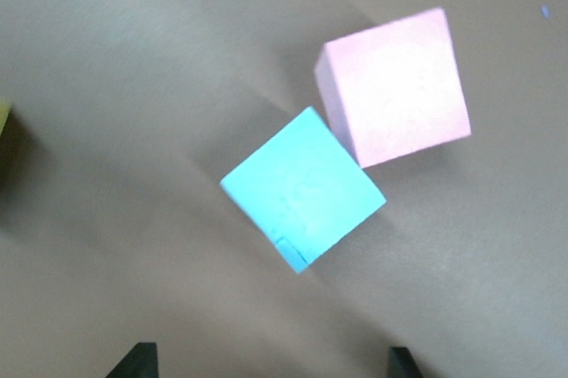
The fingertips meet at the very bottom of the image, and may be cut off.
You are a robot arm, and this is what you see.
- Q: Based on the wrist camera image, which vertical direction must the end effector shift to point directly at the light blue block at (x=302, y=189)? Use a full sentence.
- In this camera frame, the fingers aim at the light blue block at (x=302, y=189) once they move up.
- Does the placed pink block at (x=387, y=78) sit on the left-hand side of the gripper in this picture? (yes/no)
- No
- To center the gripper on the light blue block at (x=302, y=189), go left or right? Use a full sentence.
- The lateral correction needed for the light blue block at (x=302, y=189) is to the right.
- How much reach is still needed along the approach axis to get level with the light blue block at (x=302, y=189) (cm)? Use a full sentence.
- The along-axis distance from the fingertips to the light blue block at (x=302, y=189) works out to 3.8 cm.
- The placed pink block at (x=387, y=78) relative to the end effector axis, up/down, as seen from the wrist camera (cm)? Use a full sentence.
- To bring the jaws onto the placed pink block at (x=387, y=78) vertically in the wrist view, the gripper should travel 12.8 cm up.
